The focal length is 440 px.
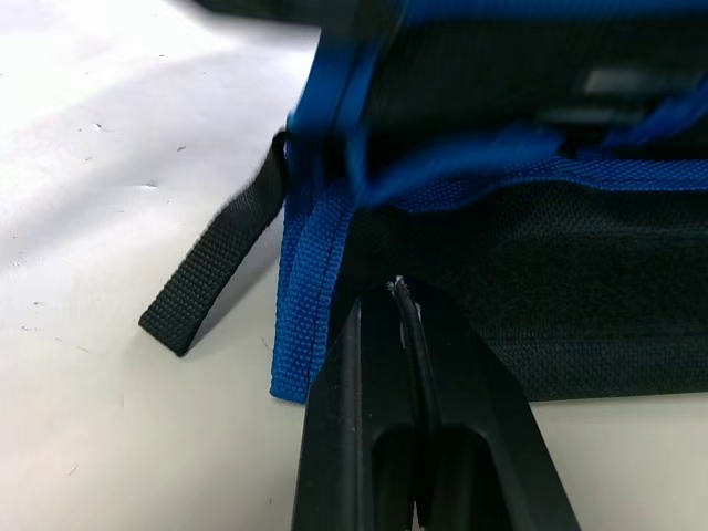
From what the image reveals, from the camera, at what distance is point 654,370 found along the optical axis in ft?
0.31

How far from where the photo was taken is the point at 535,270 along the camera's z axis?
4.04 inches

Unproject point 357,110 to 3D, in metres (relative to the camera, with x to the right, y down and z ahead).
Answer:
(0.001, -0.032, 0.091)

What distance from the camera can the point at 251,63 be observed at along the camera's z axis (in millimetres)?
175

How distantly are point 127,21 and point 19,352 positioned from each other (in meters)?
0.16

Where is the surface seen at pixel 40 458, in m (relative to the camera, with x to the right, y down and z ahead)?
(-0.060, 0.037, 0.083)

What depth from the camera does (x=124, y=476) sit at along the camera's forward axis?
8.2cm

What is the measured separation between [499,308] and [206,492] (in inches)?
2.81

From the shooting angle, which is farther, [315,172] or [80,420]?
[315,172]

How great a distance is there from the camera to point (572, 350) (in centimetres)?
9.4

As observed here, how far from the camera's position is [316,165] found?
0.377 feet

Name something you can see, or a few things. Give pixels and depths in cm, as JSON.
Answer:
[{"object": "black strap", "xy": [215, 267], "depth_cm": 10.2}]

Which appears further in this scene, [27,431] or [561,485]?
[27,431]

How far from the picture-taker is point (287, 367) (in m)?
0.09

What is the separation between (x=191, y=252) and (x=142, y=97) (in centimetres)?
8.7

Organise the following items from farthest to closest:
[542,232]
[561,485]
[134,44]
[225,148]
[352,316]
[134,44]
[225,148]
[542,232]
[352,316]
[561,485]

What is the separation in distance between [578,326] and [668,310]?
2.2 cm

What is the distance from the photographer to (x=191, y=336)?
9.8 cm
